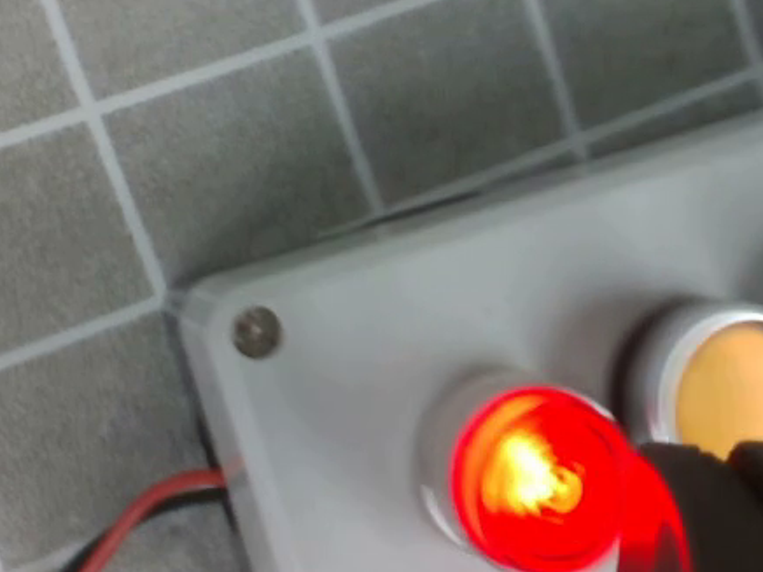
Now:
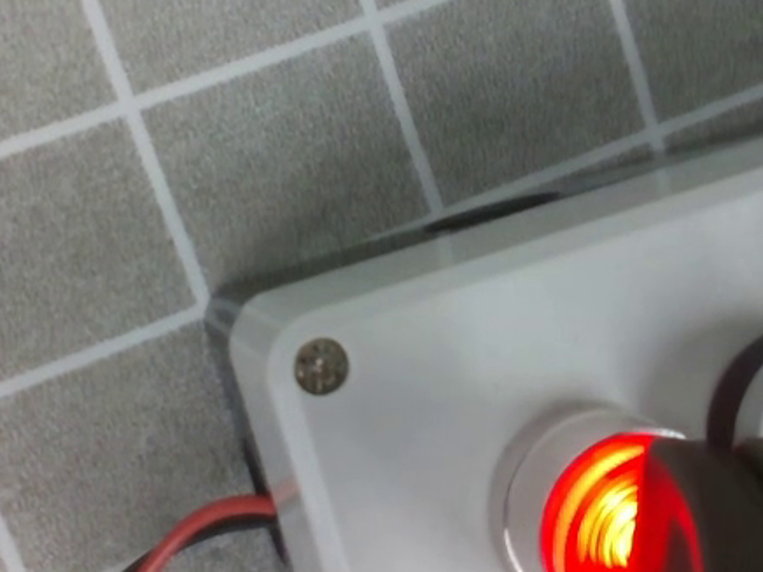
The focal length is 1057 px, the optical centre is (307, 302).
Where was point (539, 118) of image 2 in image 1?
[471, 125]
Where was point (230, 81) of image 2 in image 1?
[185, 90]
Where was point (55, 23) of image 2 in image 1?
[23, 36]
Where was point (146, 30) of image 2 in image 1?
[107, 43]
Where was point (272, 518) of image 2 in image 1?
[223, 492]
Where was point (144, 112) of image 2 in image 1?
[104, 117]
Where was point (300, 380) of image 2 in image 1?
[237, 345]
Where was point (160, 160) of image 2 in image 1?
[120, 161]
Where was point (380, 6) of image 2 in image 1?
[322, 22]
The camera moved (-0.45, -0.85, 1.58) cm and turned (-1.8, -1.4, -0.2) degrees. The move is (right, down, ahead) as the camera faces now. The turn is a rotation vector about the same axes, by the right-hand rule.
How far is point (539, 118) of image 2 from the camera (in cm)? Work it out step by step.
Match in image 1: (471, 125)
Lens distortion: small
Corrected for the turn = (471, 125) rotated by (1.8, 1.4, 0.2) degrees = (499, 90)
Disparity in x = 499 - 539 = -40 px
Pixels from centre = 499 - 307 = 192 px
Depth = (focal length * move right - pixels from centre * move ahead) / disparity = (1057 * (-0.45) - 192 * 1.58) / (-40) = (-475.65 - 303.36) / (-40) = -779.01 / (-40) = 19.5 cm
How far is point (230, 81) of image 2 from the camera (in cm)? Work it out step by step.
Match in image 1: (185, 90)
Lens distortion: small
Corrected for the turn = (185, 90) rotated by (1.8, 1.4, 0.2) degrees = (211, 55)
Disparity in y = 55 - 81 = -26 px
Pixels from centre = 55 - 302 = -247 px
Depth = (focal length * move down - pixels from centre * move ahead) / disparity = (1057 * (-0.85) - (-247) * 1.58) / (-26) = (-898.45 - (-390.26)) / (-26) = -508.19 / (-26) = 19.5 cm
